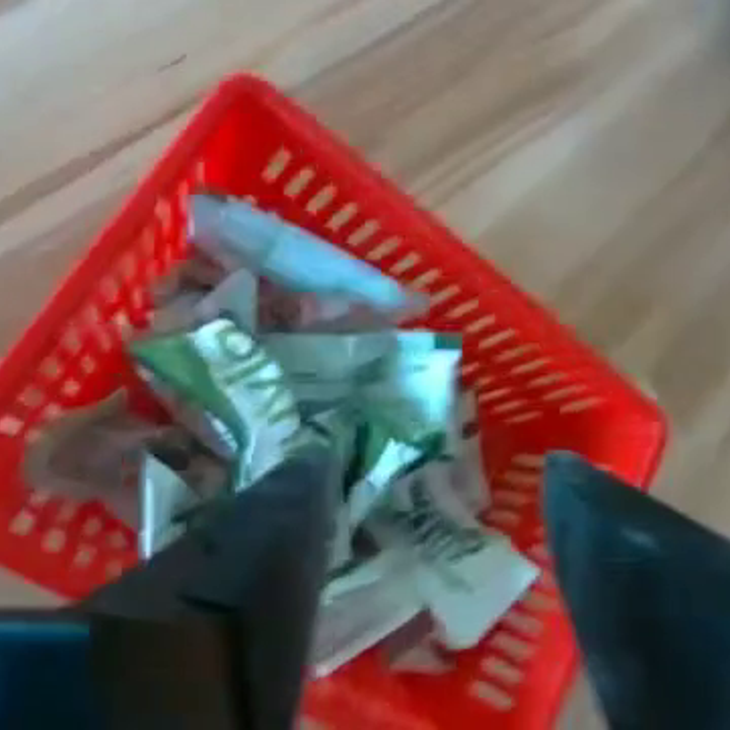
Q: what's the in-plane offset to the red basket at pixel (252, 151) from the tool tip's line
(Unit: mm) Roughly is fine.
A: Left 44 mm, up 51 mm
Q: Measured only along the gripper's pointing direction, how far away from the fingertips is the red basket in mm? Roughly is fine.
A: 76 mm
